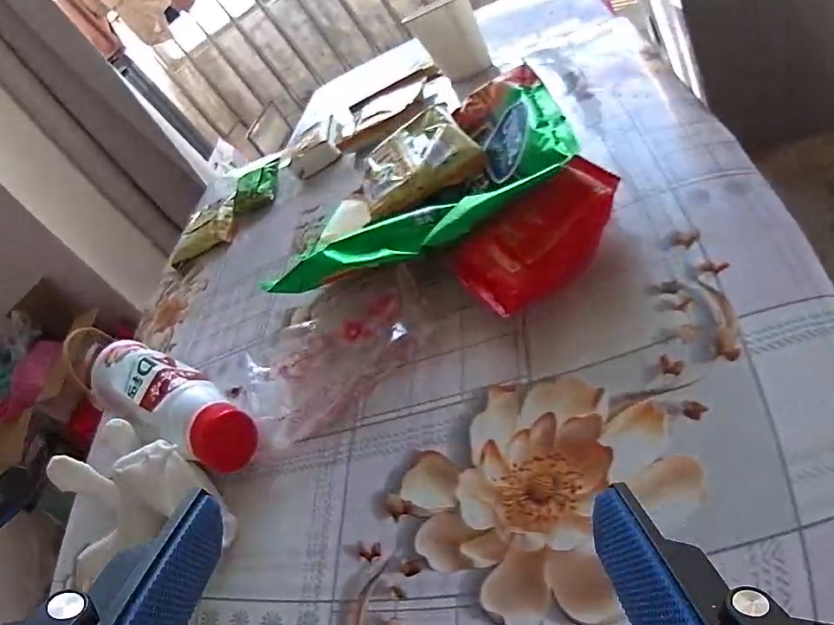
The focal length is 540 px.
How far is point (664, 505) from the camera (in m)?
0.173
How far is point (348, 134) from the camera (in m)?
0.497
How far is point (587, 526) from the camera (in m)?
0.185
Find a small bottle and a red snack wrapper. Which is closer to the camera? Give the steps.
Small bottle: pixel (138, 383), depth ≈ 32.8 cm
Red snack wrapper: pixel (542, 239), depth ≈ 24.7 cm
Comparison: 24.7 < 32.8
Answer: red snack wrapper
